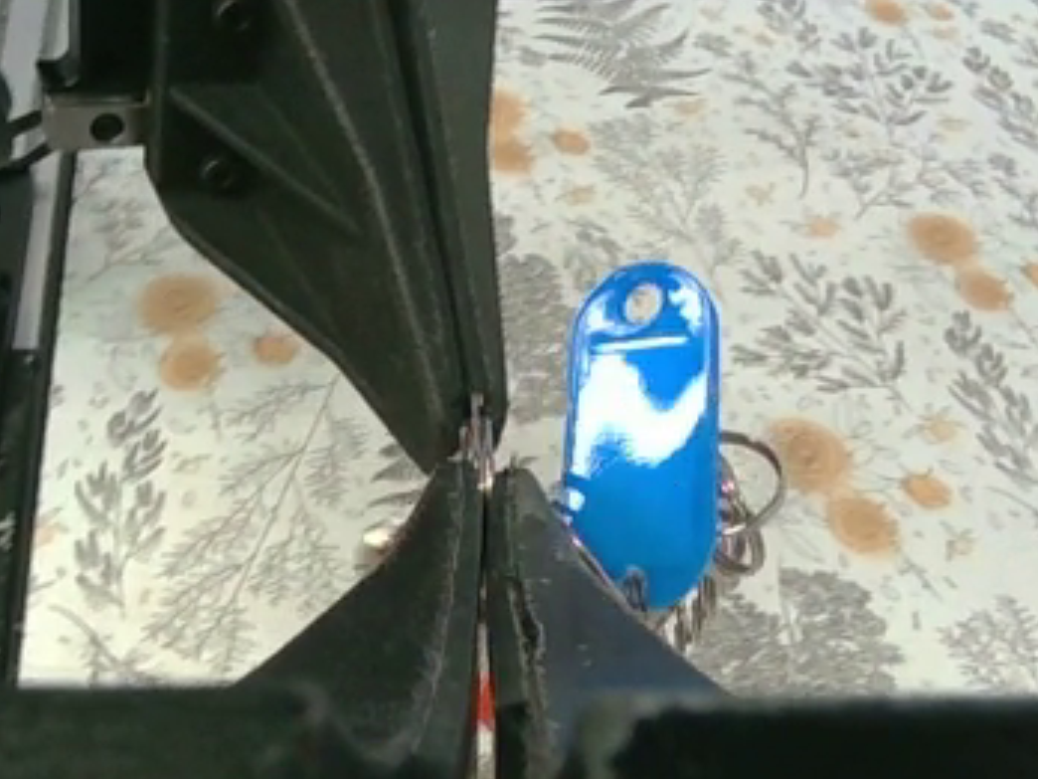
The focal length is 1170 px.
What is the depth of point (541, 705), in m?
0.07
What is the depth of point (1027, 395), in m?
0.56
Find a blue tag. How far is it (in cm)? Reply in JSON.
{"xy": [645, 344], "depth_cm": 15.8}
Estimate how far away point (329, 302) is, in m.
0.19
